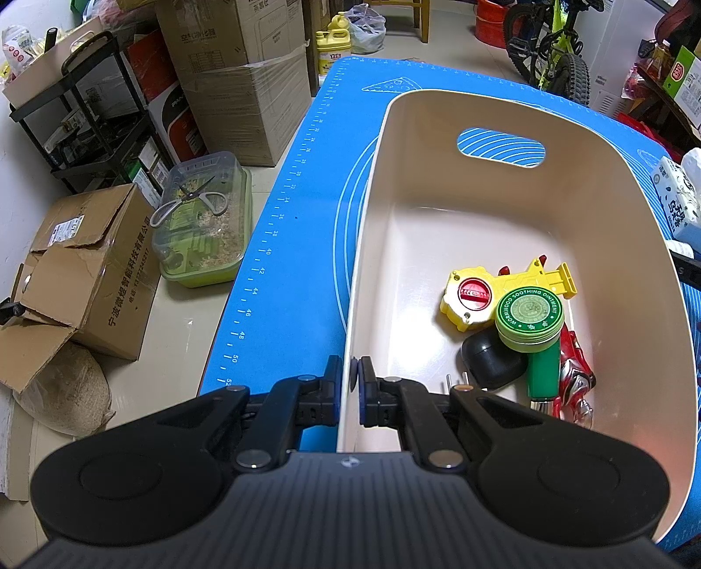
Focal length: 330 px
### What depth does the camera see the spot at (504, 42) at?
That's 1.439 m.

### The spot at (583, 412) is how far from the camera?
0.183 m or so.

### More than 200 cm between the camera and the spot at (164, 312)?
No

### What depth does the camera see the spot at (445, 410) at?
0.087 m or so.

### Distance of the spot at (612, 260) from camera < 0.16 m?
No

